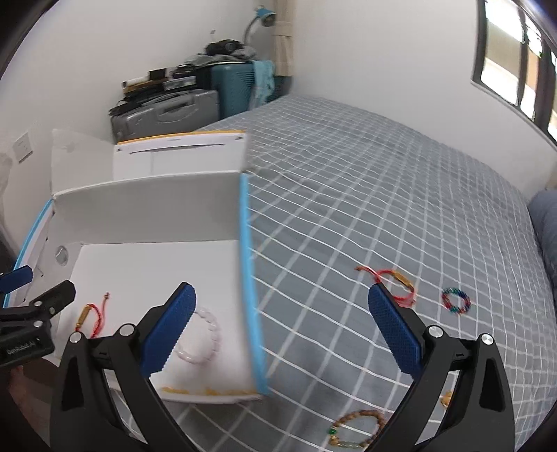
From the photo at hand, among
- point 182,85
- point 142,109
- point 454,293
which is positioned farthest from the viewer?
point 182,85

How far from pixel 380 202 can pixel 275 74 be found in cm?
93.4

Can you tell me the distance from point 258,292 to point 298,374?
0.114 metres

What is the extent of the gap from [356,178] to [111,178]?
62.0 centimetres

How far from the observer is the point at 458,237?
391 mm

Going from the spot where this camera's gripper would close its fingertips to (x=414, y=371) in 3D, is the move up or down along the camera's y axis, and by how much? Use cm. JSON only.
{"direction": "down", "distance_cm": 1.6}

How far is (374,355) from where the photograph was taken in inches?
8.08

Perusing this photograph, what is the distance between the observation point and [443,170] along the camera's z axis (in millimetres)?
644

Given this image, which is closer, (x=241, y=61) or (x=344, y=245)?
(x=344, y=245)

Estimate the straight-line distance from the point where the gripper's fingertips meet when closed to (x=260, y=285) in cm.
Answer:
15.0

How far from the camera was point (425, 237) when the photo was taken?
14.88 inches

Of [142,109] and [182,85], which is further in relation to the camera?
[182,85]

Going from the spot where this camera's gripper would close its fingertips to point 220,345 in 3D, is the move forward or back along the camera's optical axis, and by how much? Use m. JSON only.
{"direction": "forward", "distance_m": 0.079}

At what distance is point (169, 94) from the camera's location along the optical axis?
0.655 m

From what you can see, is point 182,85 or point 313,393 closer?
point 313,393

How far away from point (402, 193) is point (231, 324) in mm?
509

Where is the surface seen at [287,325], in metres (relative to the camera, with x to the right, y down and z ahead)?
(0.004, 0.116, 0.233)

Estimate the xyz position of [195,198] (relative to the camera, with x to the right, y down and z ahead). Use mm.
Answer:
(-113, -35, 254)

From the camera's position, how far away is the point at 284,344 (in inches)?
8.46

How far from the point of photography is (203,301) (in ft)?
0.802

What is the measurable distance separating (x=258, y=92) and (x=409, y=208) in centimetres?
86.8

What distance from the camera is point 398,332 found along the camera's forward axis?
7.2cm

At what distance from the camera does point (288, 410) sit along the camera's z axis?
159 millimetres

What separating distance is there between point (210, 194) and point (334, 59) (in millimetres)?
1099

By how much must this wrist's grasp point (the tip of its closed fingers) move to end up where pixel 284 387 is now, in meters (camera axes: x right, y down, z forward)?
(-0.001, 0.133, 0.049)

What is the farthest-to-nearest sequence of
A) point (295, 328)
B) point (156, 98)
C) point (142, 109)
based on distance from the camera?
point (156, 98) > point (142, 109) > point (295, 328)

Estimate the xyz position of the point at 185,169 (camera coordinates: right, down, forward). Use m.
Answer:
(-0.220, -0.126, 0.432)
